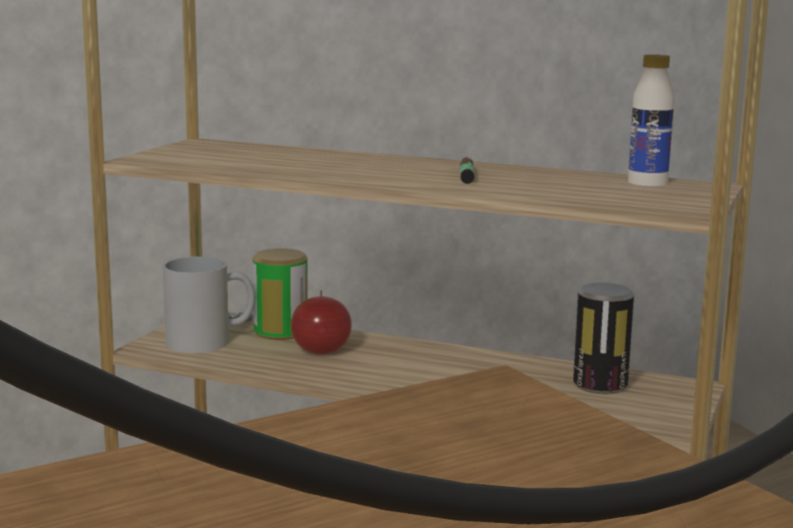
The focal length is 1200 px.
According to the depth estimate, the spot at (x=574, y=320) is 319 cm from the camera.
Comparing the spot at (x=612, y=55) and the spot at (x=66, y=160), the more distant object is the spot at (x=612, y=55).
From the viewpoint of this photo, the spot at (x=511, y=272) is 308 cm away.
